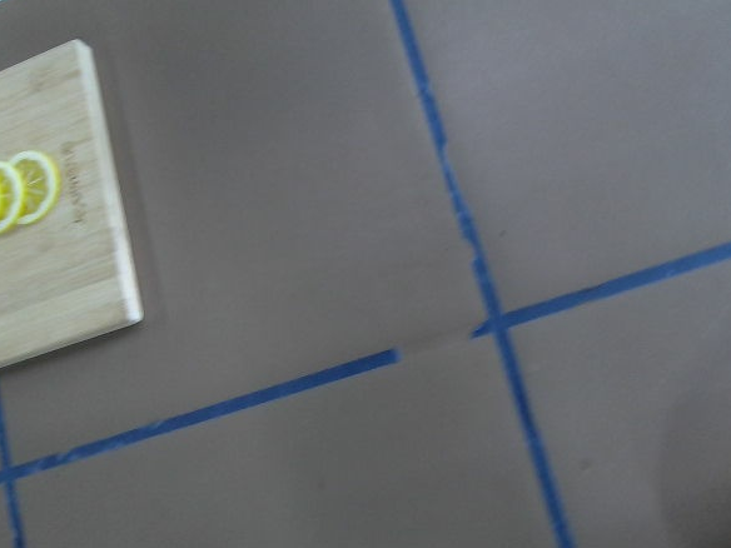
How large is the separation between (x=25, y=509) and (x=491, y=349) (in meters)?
0.38

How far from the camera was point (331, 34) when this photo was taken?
0.45m

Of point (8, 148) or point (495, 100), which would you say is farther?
point (8, 148)

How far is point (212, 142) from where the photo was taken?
1.499ft

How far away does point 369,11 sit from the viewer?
442 mm

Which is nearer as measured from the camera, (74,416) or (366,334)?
(366,334)

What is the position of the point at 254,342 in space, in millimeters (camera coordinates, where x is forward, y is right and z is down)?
(430, -82, 51)

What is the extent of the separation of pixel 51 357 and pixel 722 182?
1.669 ft

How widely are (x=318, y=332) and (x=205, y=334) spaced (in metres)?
0.09

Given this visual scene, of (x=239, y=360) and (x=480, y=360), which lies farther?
(x=239, y=360)

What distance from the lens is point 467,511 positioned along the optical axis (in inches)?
15.17

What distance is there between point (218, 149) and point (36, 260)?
0.17 m

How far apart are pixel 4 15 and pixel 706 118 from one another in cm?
57.9

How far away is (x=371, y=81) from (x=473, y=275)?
16.6 cm

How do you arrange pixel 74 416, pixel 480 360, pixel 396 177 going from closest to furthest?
1. pixel 480 360
2. pixel 396 177
3. pixel 74 416

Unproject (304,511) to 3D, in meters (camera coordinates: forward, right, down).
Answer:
(0.408, -0.043, 0.167)

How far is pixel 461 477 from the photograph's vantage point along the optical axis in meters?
0.39

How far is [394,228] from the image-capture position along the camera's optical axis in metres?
0.42

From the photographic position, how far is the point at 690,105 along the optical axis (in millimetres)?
385

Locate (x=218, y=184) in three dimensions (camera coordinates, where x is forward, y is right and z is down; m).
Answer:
(0.451, -0.115, -0.070)

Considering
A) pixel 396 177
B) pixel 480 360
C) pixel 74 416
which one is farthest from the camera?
pixel 74 416

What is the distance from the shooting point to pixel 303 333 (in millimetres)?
423

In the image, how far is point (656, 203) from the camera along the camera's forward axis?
1.256 ft
